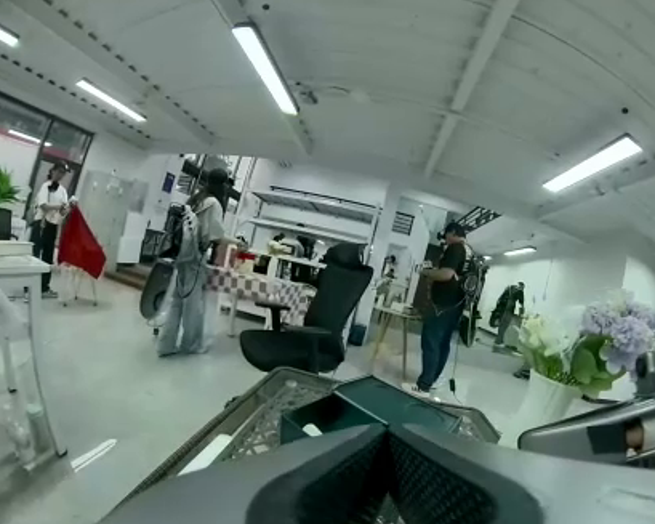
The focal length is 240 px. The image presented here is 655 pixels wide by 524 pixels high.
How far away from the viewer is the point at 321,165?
3984 millimetres

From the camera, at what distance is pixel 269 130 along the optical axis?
375.2 centimetres

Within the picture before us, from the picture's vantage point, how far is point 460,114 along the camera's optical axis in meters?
1.93

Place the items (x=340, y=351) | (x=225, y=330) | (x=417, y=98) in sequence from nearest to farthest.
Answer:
(x=340, y=351) < (x=417, y=98) < (x=225, y=330)

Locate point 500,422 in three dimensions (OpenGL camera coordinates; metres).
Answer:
(1.500, -1.416, -1.471)

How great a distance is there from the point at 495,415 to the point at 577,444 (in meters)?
2.46

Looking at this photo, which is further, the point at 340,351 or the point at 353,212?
the point at 353,212

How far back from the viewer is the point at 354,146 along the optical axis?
3607 mm

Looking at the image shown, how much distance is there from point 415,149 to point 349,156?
1096mm

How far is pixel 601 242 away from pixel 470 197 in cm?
248.8

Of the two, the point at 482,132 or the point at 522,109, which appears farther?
the point at 482,132

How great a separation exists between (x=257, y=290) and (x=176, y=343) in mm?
869

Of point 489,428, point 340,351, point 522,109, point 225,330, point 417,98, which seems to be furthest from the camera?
point 225,330

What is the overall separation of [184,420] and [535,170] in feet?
13.62

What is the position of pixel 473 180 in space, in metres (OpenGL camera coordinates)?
(2.129, 1.346, -3.238)

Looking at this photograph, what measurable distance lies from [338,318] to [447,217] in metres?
4.81

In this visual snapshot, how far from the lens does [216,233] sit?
1.90 m

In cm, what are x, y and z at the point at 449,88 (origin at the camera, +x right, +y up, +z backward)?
(100.9, 167.6, -189.2)

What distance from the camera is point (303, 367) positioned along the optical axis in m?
1.18

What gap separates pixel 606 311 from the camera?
0.473 feet

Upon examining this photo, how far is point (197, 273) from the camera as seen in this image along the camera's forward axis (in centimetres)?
197.3

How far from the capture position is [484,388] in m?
2.24
